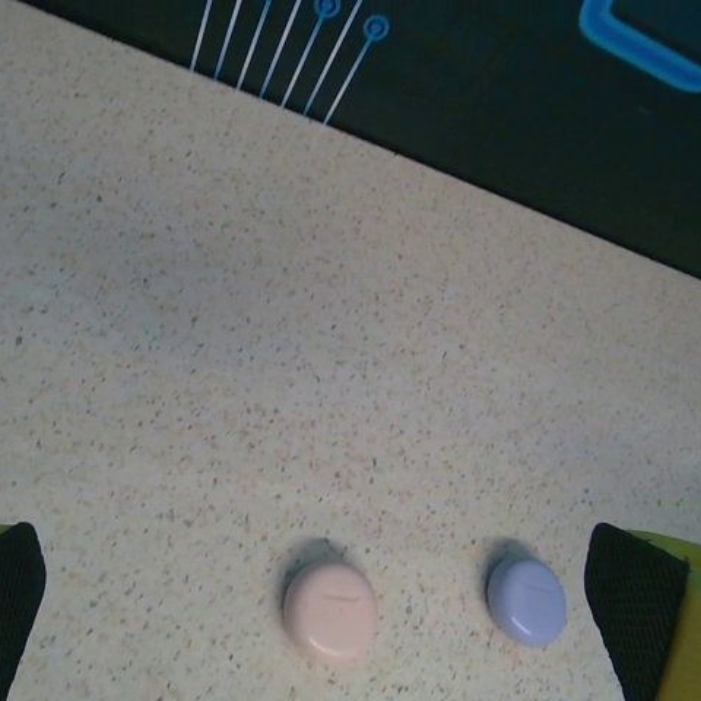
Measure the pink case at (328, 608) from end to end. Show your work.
True size ≈ 5.1 cm
Endpoints: (294, 574), (368, 647)
Size in the image = √((368 - 294)² + (647 - 574)²) = 104 px
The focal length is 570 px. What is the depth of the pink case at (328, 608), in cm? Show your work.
Depth = focal length · true size / size in the image = 570 · 5.1 / 104 = 28.0 cm
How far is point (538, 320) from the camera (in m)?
0.46
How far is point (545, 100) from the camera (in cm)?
42.4
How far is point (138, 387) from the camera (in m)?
0.31
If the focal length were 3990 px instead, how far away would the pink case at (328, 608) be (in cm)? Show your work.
Depth = focal length · true size / size in the image = 3990 · 5.1 / 104 = 195.7 cm
